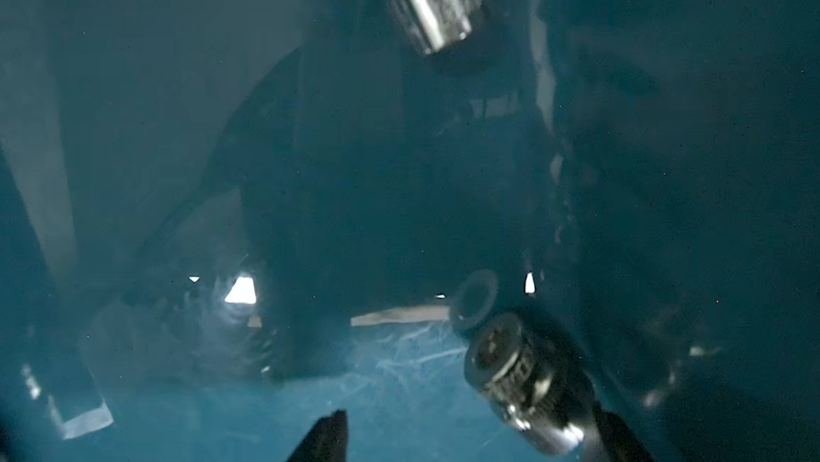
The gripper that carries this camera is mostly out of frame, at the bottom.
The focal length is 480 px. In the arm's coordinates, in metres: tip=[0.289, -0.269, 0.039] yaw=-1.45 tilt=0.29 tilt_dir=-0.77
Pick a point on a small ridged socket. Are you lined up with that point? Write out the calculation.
Small ridged socket: at (521, 385)
Spot straight below the gripper: (447, 367)
Gap right in the image ≈ 0.015 m
Gap up in the image ≈ 0.003 m
Image right, in the arm's axes = (cos(yaw), sin(yaw)) = (cos(-1.45), sin(-1.45)) = (0.121, -0.993)
Image up, in the arm's axes = (-sin(yaw), cos(yaw)) = (0.993, 0.121)
Move = gap right × image right + gap up × image up = 0.015 × (0.121, -0.993) + 0.003 × (0.993, 0.121) = (0.005, -0.015) m
New position = tip + move = (0.289, -0.269) + (0.005, -0.015) = (0.294, -0.284) m
Distance to move = √(0.005² + (-0.015)²) = 0.016 m
Lined up (within 0.02 m)? 0.016 < 0.02, so yes
